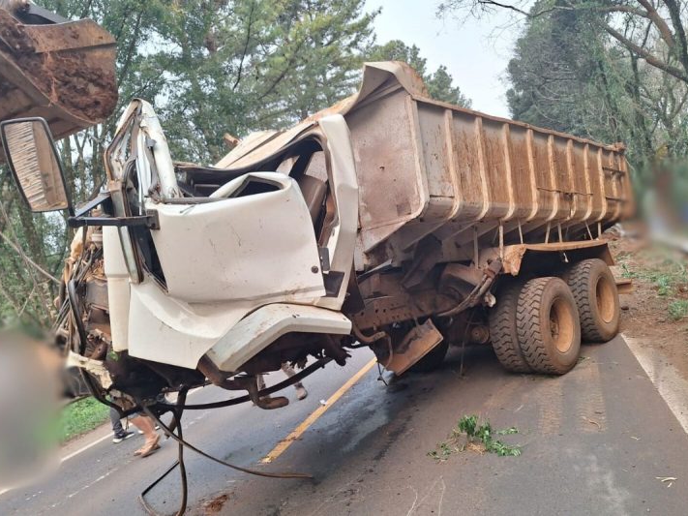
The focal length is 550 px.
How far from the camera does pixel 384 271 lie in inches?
189

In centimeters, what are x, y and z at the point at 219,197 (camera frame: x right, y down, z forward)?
(-67, -32, 297)

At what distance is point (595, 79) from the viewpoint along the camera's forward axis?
23.4 feet

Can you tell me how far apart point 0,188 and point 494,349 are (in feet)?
23.5

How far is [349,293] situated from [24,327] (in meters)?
2.63

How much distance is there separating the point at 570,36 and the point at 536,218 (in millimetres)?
6243

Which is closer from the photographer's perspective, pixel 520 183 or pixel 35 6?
pixel 35 6

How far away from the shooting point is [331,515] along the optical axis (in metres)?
3.39

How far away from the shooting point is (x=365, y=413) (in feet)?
17.4

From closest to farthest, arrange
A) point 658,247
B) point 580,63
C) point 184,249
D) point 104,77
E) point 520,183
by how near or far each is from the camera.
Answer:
point 658,247
point 184,249
point 104,77
point 520,183
point 580,63

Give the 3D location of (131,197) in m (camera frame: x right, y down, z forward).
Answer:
(-1.23, -0.35, 3.20)

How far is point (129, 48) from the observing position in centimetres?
1059

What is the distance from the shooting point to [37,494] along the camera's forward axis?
4.75 meters

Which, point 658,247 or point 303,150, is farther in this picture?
point 303,150

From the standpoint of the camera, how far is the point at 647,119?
404 cm

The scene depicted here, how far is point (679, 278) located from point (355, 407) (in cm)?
361

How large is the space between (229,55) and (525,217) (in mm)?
12754

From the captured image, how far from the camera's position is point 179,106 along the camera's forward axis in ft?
41.3

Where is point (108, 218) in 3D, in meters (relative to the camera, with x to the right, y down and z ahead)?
(-1.20, -0.20, 2.82)

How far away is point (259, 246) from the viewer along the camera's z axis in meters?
2.91

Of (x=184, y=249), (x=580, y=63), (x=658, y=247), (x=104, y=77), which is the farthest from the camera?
(x=580, y=63)

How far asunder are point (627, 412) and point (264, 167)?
3.29 meters
